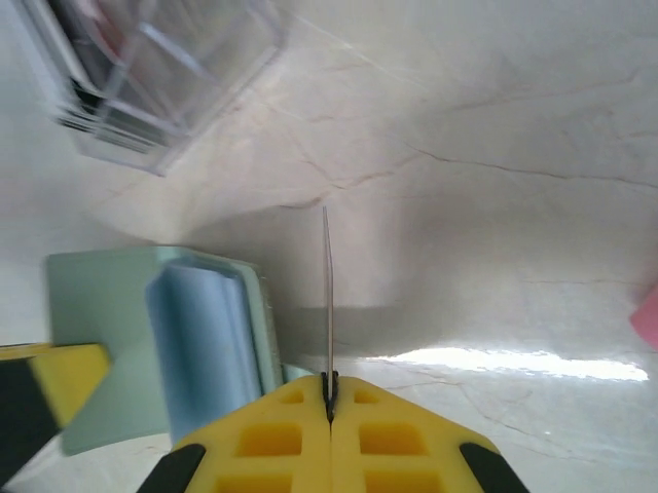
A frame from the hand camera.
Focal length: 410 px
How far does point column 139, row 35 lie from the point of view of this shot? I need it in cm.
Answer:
Approx. 12.0cm
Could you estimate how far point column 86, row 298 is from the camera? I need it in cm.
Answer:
Approx. 21.0cm
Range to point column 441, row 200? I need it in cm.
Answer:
Approx. 14.0cm
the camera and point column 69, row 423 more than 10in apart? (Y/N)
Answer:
N
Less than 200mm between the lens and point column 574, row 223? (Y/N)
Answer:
Y
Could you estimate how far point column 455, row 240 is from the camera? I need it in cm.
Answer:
Approx. 14.1cm
